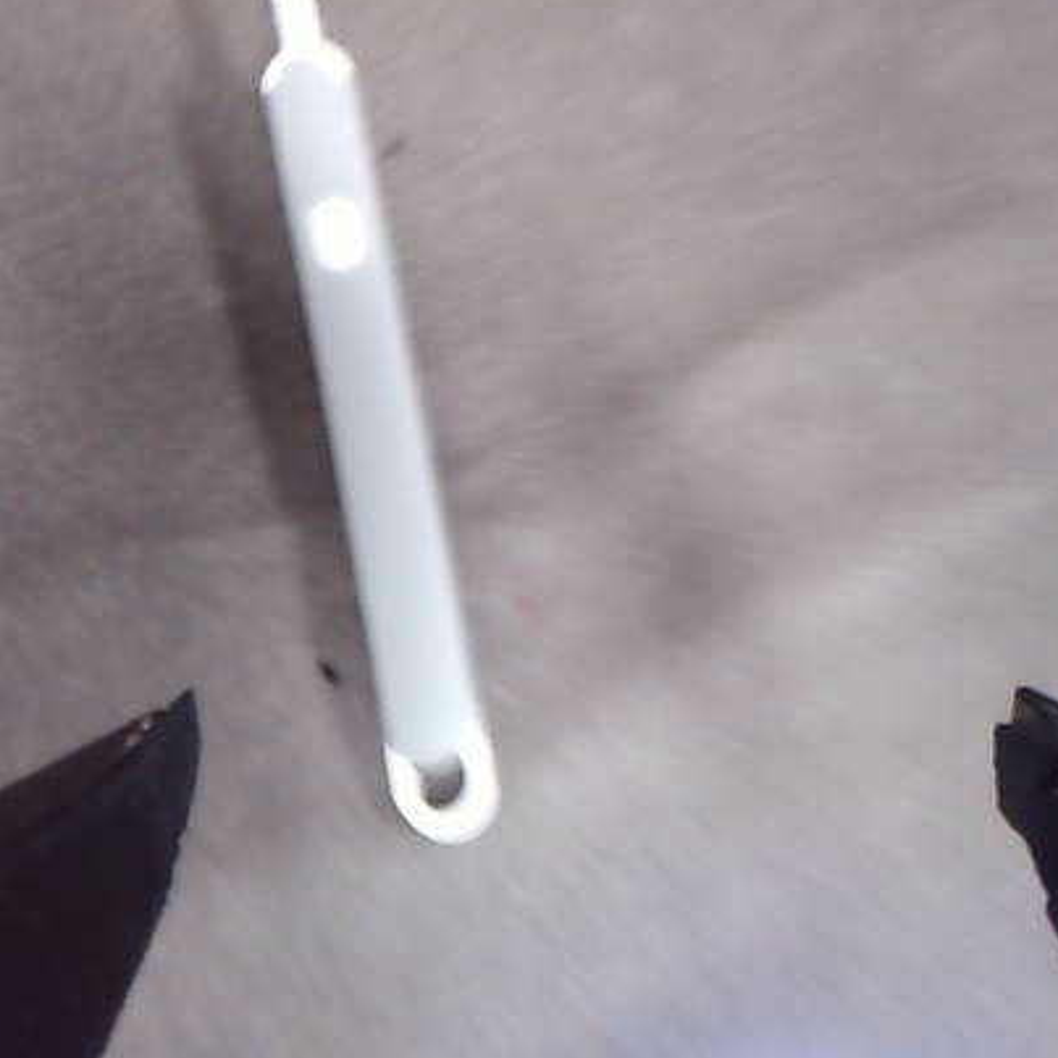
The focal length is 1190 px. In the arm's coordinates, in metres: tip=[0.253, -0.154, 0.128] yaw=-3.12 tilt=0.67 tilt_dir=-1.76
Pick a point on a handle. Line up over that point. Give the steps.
Handle: pixel (374, 468)
Spot straight below the gripper: (512, 789)
Gap right in the picture ≈ -0.032 m
Gap up in the picture ≈ 0.065 m
Picture right, in the arm's axes = (cos(yaw), sin(yaw)) = (cos(-3.12), sin(-3.12)) = (-1.000, -0.022)
Picture up, in the arm's axes = (-sin(yaw), cos(yaw)) = (0.022, -1.000)
Move = gap right × picture right + gap up × picture up = -0.032 × (-1.000, -0.022) + 0.065 × (0.022, -1.000) = (0.033, -0.064) m
New position = tip + move = (0.253, -0.154) + (0.033, -0.064) = (0.286, -0.218) m
Length of the move = √(0.033² + (-0.064)²) = 0.072 m
Lined up before moving (within 0.02 m)? 0.072 ≥ 0.02, so no
